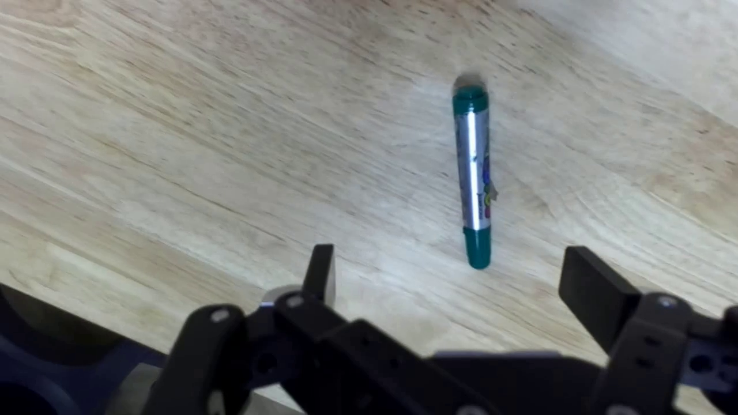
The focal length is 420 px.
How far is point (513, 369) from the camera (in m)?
0.092
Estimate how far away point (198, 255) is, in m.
0.325
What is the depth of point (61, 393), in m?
1.161
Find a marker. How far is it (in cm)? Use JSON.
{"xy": [470, 94], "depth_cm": 23.0}
